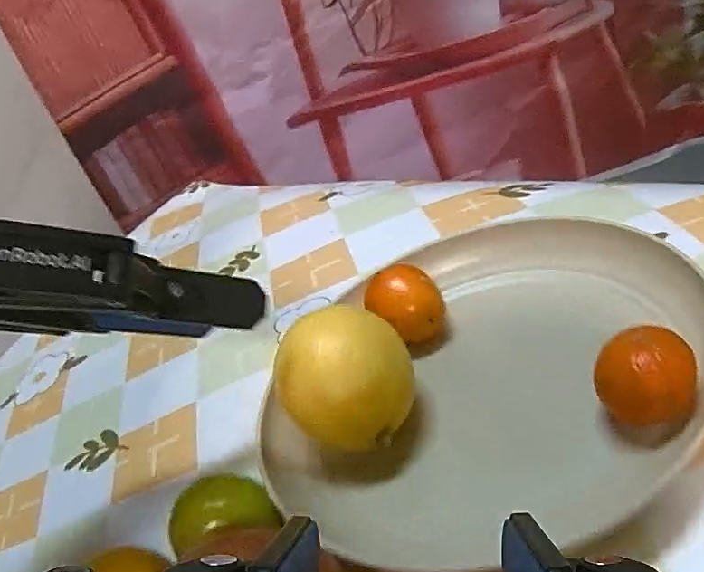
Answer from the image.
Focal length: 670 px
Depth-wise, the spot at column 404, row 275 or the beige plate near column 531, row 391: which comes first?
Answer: The beige plate near column 531, row 391, by the look of it.
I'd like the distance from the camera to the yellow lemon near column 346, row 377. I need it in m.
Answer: Depth: 0.251 m.
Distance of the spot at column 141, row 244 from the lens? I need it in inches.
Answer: The camera is 23.8 in from the spot at column 141, row 244.
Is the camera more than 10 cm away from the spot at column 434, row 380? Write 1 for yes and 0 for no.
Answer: 1
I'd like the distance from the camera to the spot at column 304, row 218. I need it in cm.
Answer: Depth: 50.4 cm.
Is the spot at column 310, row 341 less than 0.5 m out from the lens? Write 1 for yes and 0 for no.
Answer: 1
